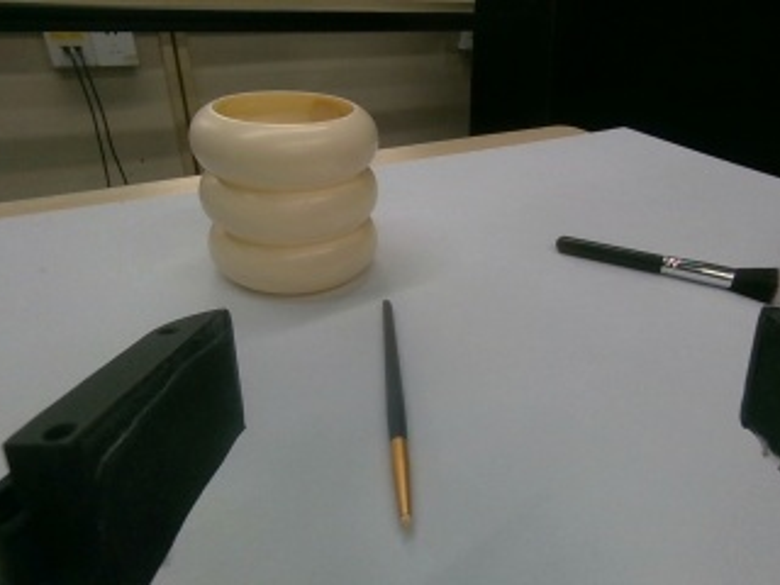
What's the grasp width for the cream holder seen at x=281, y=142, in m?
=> 0.096
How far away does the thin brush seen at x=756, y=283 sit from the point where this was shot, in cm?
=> 34.1
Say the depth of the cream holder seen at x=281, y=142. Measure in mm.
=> 264
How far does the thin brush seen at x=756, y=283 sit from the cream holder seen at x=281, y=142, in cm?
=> 30.4
